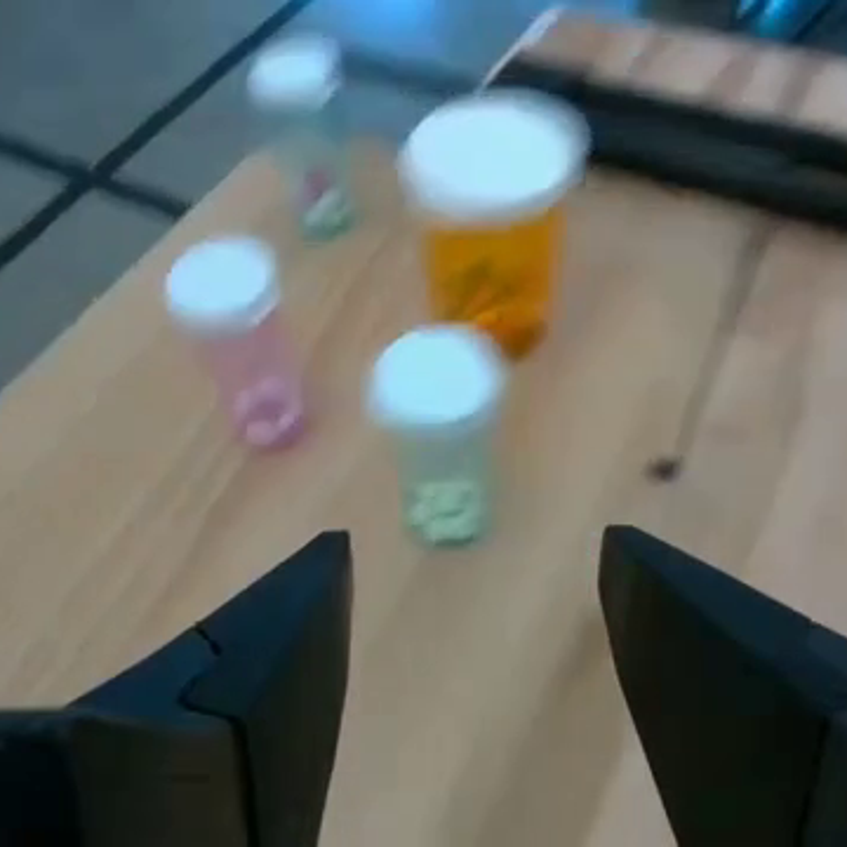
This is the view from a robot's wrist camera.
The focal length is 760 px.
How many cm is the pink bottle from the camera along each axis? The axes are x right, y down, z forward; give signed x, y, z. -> (-4.4, -3.7, 18.4)
